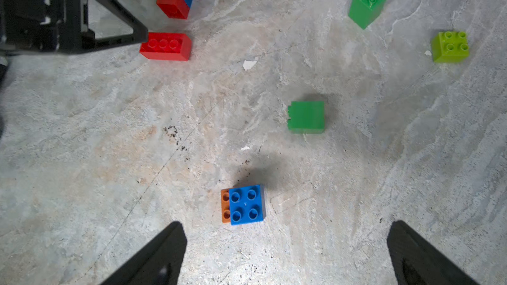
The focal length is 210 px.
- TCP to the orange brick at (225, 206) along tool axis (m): 0.095
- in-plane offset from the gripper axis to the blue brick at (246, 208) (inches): left 1.4, down 3.2
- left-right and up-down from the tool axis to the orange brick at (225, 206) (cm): left 6.1, down 9.4
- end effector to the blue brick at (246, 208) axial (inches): 3.2
